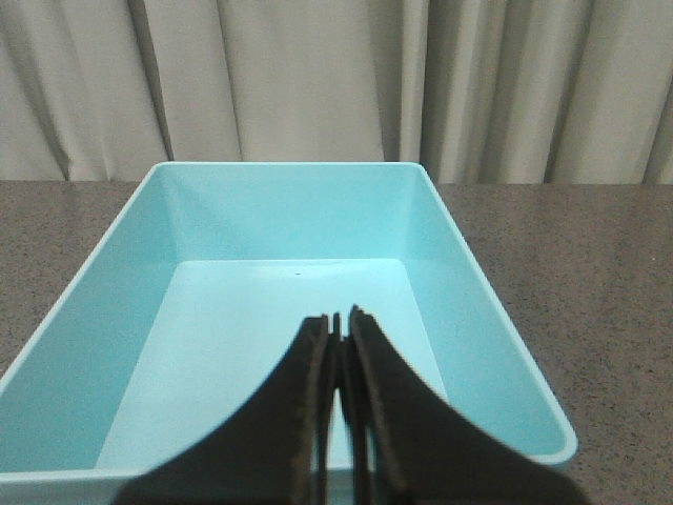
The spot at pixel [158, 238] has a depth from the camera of 438 mm.
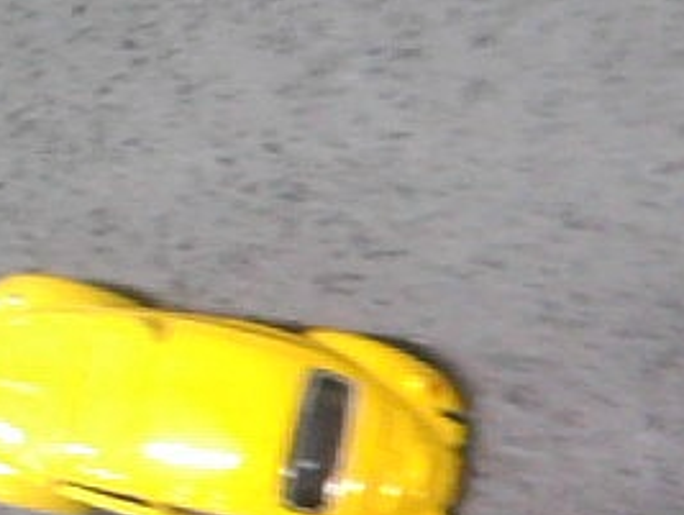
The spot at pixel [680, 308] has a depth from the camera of 254 mm.
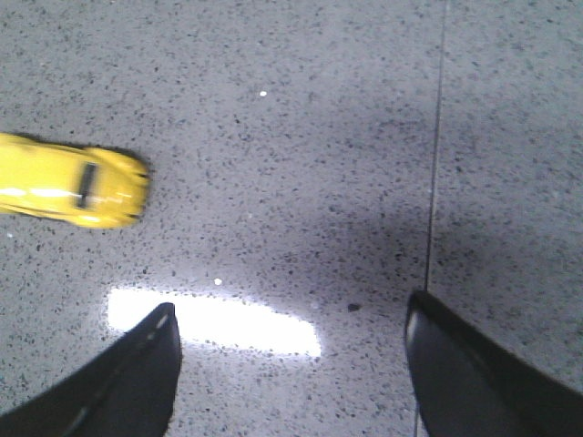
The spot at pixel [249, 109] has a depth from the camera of 275 mm.
